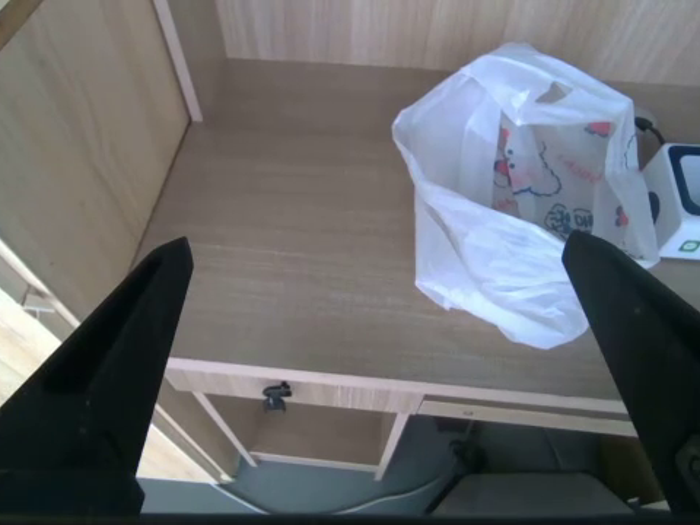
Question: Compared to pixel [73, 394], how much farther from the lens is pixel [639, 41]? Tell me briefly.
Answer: 556 mm.

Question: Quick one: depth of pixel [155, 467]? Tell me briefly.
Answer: I'd say 845 mm.

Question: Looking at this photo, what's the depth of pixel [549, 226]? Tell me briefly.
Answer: Around 542 mm.

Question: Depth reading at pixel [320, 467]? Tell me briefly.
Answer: Approximately 1026 mm.

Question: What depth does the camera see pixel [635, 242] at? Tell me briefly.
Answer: Approximately 451 mm.

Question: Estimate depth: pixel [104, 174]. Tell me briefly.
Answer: Close to 430 mm.

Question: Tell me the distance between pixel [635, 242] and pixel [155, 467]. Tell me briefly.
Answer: Somewhere around 814 mm.

